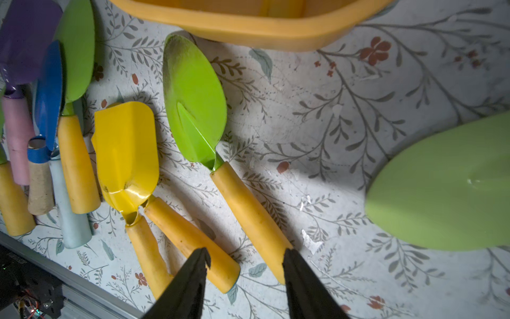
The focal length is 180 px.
Operator: If this photo were mirrored top-to-bottom, would the bright green shovel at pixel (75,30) appear on the right or left of the wooden handle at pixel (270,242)?
Robot: Left
Operator: If the photo were cut along a vertical line running between the bright green shovel and the wooden handle, which piece would hold the wooden handle, the left or right one?
Robot: Right
